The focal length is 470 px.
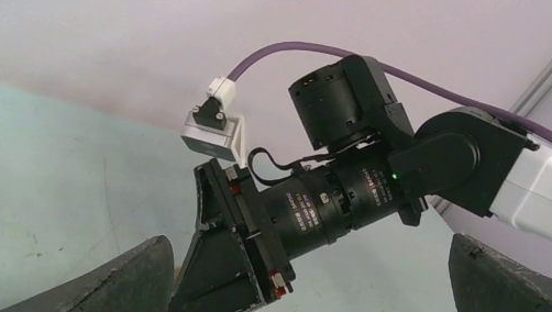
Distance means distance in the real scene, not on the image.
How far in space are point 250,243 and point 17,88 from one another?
0.40m

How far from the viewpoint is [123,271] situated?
11.3cm

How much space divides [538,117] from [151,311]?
93.0 cm

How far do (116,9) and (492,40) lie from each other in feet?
1.89

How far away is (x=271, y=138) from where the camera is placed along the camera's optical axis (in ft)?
2.36

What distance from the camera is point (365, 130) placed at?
328 mm

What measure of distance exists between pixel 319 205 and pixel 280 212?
27 millimetres

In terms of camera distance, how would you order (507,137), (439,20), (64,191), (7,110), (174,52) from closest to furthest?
(507,137) < (64,191) < (7,110) < (174,52) < (439,20)

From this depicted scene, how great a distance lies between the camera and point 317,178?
32.6cm

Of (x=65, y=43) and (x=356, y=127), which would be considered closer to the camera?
(x=356, y=127)

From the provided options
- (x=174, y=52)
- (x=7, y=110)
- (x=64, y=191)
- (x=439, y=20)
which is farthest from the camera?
(x=439, y=20)

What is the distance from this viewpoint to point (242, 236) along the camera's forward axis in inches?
11.56

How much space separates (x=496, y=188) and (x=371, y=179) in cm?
8.1

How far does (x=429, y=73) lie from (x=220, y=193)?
1.825 feet

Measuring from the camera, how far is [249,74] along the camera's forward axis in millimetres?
641

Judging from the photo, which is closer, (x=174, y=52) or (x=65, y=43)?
(x=65, y=43)

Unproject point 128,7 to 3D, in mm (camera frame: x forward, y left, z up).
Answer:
(541, 159, 161)

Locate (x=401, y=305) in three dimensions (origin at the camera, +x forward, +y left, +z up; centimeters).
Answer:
(59.5, -16.5, -19.7)

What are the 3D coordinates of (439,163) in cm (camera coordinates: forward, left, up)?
(29.0, -10.3, -0.5)

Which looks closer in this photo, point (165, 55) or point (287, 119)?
point (165, 55)

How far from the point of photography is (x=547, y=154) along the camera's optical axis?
272 mm

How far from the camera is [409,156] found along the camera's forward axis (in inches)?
11.74

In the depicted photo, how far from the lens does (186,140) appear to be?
0.37m
